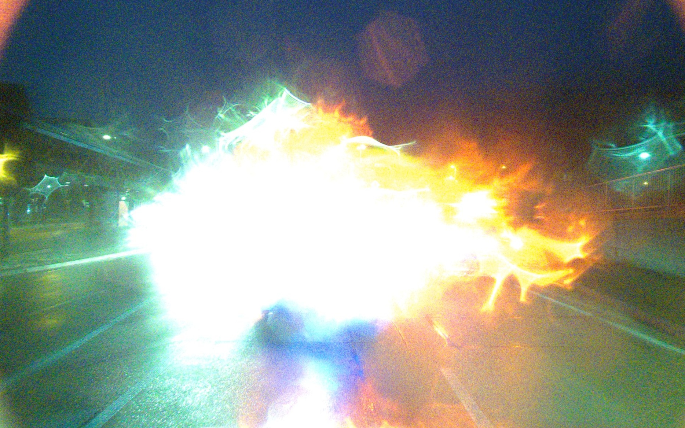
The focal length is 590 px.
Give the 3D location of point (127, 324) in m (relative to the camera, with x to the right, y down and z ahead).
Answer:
(-2.96, 1.45, 8.16)

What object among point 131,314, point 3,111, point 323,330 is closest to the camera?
point 323,330

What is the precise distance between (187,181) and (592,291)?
189 feet

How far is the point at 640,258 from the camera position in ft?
51.8

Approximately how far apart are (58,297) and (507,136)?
34797 millimetres

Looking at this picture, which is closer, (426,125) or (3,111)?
(3,111)

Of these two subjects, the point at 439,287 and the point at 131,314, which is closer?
the point at 131,314

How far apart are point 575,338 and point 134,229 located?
25.1 meters

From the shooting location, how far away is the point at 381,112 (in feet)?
170

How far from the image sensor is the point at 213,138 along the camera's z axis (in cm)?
1746

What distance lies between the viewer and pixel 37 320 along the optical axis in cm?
830

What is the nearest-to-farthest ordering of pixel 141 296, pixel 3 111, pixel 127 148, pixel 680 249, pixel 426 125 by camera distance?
pixel 141 296 < pixel 680 249 < pixel 3 111 < pixel 127 148 < pixel 426 125

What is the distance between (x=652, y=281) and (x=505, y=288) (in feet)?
10.2

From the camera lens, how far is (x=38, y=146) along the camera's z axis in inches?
898

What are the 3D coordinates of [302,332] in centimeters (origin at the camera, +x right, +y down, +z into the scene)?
(-51, 145, 759)

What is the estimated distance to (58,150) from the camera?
25.1 meters

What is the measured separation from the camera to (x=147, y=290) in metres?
11.5

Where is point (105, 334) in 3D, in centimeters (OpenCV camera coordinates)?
(-299, 145, 750)

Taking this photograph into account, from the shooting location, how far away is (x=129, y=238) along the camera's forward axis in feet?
93.9

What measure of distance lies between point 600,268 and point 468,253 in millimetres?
5575

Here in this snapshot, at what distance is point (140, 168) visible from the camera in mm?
39916

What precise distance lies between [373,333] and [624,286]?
6212 mm

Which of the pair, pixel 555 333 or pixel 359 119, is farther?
pixel 359 119
